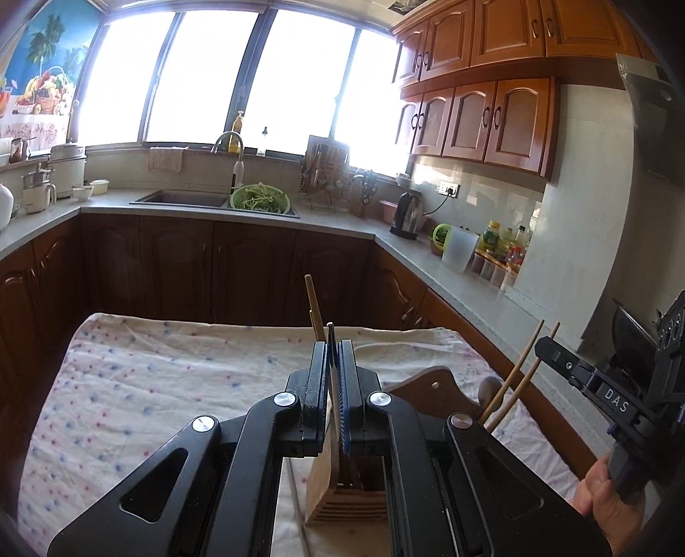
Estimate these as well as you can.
Q1. Hey, which is nearer the camera, the worktop at (171, 363) or the wooden utensil caddy at (342, 501)?
A1. the wooden utensil caddy

Q2. What's the range from the camera to the thin metal chopstick at (297, 505)? A rough figure will do.
A2. about 20cm

Q3. how far away is pixel (498, 373) from the camera in this shot
A rough figure will do.
A3. about 51cm

Q4. How far from the camera would you say pixel (437, 103) is? A rough figure will do.
A4. about 114cm

Q5. what's the real distance the worktop at (171, 363) to the wooden utensil caddy at (342, 501)
A rough figure will do.
A5. about 31cm

Q6. How long would a straight line from pixel (334, 249) to the thin metal chopstick at (297, 505) be? A rough figure will do.
A6. about 106cm

Q7. In this image, which is closer: pixel (377, 60) or the wrinkled white cloth at (128, 385)?
A7. the wrinkled white cloth at (128, 385)

